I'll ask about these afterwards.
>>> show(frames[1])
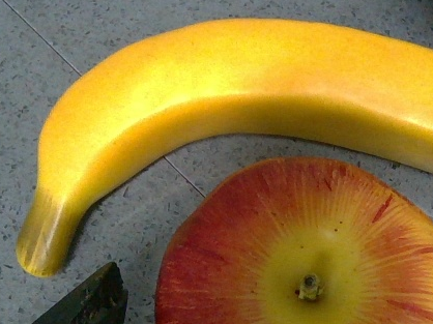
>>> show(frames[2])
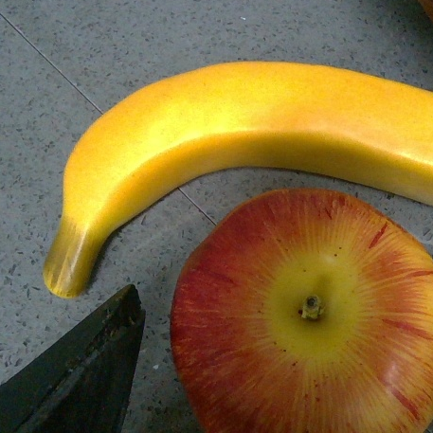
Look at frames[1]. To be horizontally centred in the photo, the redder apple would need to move left.
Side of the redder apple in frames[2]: right.
